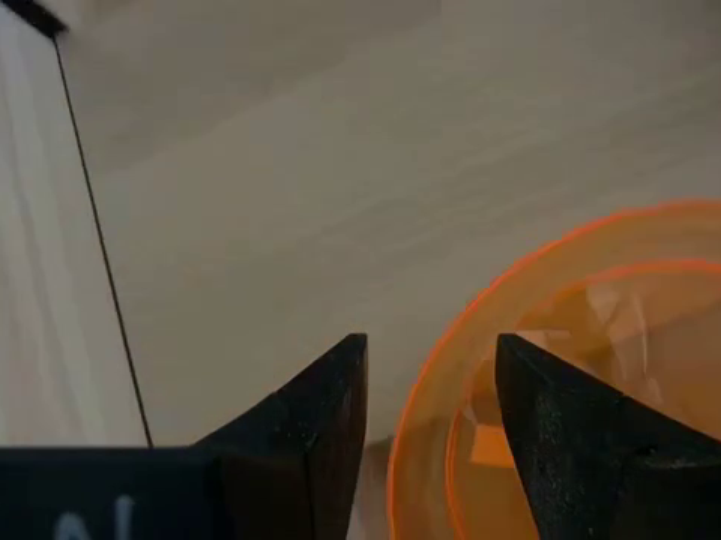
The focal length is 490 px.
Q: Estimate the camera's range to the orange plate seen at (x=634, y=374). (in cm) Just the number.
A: 12.9
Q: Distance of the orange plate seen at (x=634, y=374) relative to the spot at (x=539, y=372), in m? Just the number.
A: 0.067
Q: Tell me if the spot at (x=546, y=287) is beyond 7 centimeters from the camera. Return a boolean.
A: true
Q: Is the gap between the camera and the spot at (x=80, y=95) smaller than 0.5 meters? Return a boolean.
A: true
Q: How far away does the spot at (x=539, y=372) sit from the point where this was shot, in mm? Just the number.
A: 81
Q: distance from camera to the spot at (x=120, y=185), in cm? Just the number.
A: 21.0
